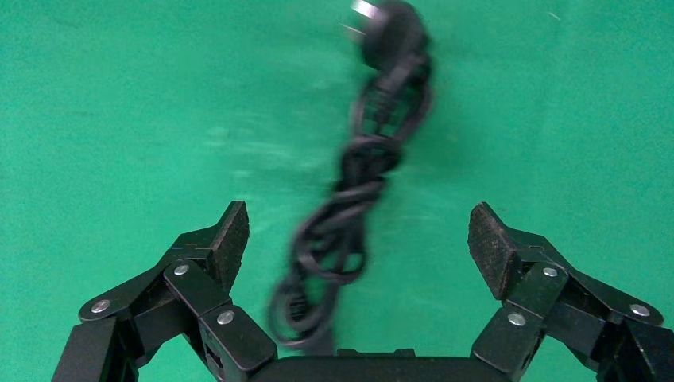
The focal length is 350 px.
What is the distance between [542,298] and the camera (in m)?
0.092

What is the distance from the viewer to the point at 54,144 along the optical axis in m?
0.211

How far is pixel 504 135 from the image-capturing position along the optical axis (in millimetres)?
212

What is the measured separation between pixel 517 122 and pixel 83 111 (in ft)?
0.870

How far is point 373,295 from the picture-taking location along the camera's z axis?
0.230 meters

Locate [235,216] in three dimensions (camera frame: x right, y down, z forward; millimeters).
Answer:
(-42, 9, 142)

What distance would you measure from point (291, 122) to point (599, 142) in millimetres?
191

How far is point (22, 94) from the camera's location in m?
0.207

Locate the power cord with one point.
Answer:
(349, 200)

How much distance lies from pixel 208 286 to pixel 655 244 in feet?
0.890

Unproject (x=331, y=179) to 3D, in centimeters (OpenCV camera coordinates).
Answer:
(-0.4, -1.0, 21.5)

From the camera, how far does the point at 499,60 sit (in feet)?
0.676

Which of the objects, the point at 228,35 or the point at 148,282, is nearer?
the point at 148,282

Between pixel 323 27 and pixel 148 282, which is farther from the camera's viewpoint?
pixel 323 27

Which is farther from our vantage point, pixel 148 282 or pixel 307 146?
pixel 307 146

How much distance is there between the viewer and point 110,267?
0.223 meters

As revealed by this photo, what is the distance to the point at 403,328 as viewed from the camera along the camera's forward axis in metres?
0.233

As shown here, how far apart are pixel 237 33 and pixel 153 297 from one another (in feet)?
0.528
